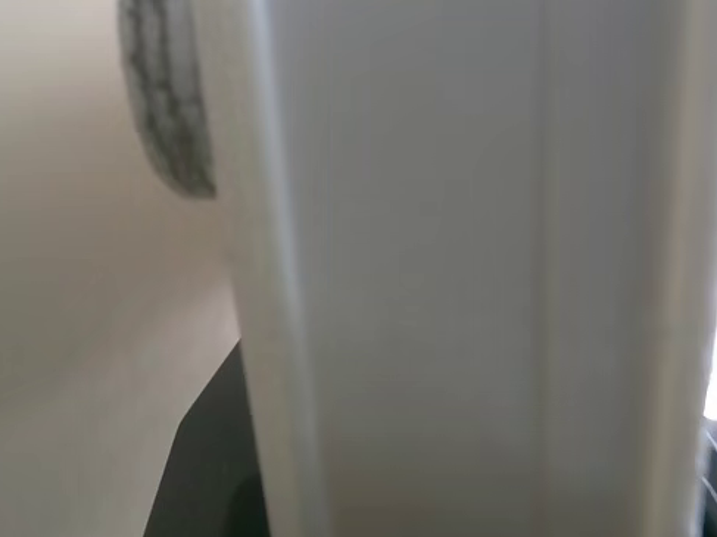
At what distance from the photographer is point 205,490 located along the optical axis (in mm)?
61

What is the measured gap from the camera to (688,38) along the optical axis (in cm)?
5.2

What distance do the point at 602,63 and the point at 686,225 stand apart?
1.7cm

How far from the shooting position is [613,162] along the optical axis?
0.055 m

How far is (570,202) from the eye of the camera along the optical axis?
0.056 metres

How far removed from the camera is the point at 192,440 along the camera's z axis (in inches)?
2.58

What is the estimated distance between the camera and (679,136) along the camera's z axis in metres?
0.054

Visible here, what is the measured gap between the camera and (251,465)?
0.062 meters

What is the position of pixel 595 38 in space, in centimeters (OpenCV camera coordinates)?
(2.1, -2.1, 5.2)

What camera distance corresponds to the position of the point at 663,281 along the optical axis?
0.057 metres

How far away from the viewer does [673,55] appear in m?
0.052

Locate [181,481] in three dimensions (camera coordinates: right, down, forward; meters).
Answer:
(-0.019, 0.023, 0.062)

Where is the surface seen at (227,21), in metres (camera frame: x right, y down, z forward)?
(-0.012, -0.022, 0.051)
